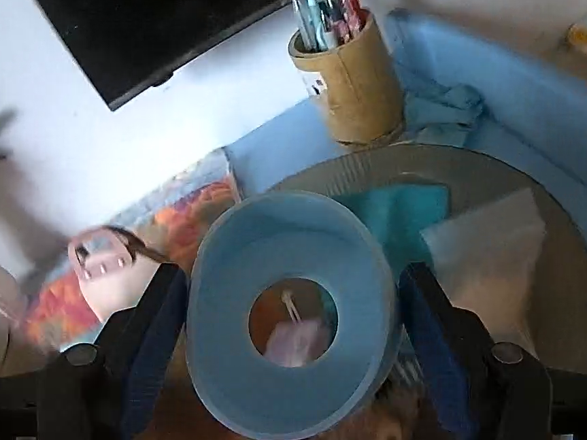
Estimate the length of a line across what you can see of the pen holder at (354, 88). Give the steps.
Physical span ≈ 8.7 cm
Edges: (312, 99), (392, 68)
Span in the image = sqrt((392 - 312)^2 + (99 - 68)^2) = 86 px
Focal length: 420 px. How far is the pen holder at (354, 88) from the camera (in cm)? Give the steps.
Depth = focal length * physical span / span in the image = 420 * 8.7 / 86 = 42.5 cm
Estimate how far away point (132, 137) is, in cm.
53.7
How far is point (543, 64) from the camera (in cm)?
28.8
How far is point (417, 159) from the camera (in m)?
0.300
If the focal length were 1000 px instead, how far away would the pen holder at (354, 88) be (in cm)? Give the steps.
Depth = focal length * physical span / span in the image = 1000 * 8.7 / 86 = 101.2 cm
